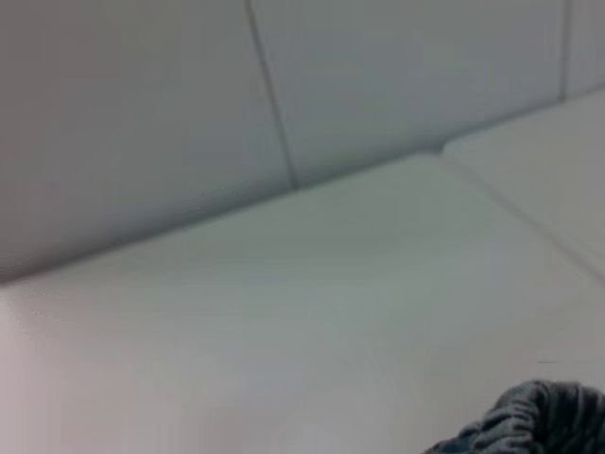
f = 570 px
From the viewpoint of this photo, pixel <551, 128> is 71.1 cm away.
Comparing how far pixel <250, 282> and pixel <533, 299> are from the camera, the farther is pixel <250, 282>.
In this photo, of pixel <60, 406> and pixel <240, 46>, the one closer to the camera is pixel <60, 406>.
